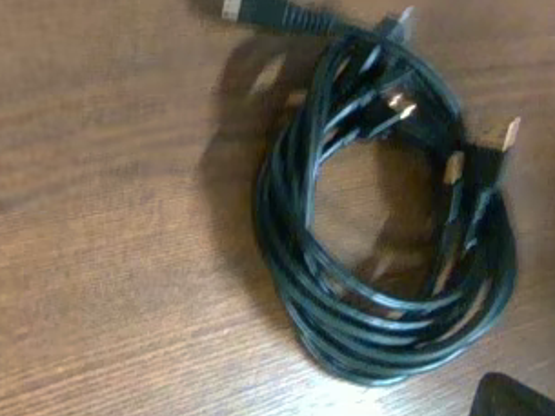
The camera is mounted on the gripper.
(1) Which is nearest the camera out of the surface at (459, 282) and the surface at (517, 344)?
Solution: the surface at (459, 282)
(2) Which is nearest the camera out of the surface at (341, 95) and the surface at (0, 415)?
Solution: the surface at (0, 415)
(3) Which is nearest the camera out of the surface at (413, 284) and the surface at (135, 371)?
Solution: the surface at (135, 371)
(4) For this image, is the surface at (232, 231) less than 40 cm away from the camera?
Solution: yes
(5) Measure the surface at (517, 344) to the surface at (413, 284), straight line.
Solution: 6.9 cm
